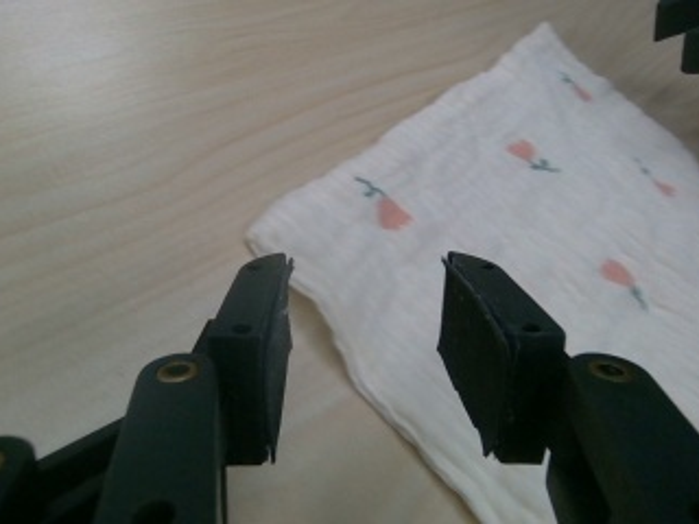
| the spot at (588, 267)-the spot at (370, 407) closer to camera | The spot at (370, 407) |
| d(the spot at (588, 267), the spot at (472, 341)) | 6 inches |
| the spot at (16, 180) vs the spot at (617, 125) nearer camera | The spot at (16, 180) |
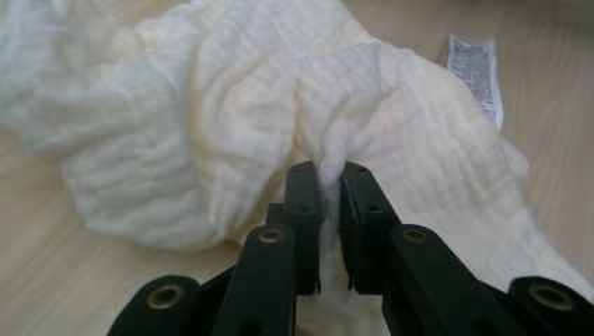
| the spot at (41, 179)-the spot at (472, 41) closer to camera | The spot at (41, 179) |
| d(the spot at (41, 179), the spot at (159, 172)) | 3 inches |
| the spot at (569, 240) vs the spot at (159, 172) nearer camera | The spot at (159, 172) |
